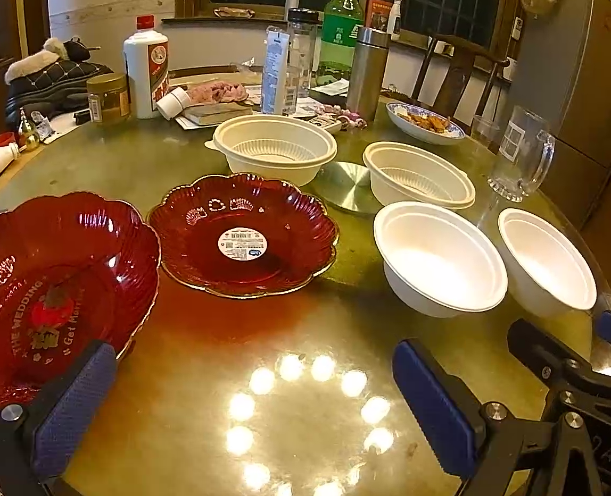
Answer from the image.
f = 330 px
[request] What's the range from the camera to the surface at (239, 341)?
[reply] 25.6 cm.
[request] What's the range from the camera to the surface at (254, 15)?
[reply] 135.5 cm.
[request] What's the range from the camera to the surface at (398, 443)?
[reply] 21.2 cm.
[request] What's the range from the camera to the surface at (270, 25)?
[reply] 138.3 cm.
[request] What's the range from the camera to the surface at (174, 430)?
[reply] 19.0 cm.
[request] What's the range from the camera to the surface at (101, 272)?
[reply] 22.6 cm.
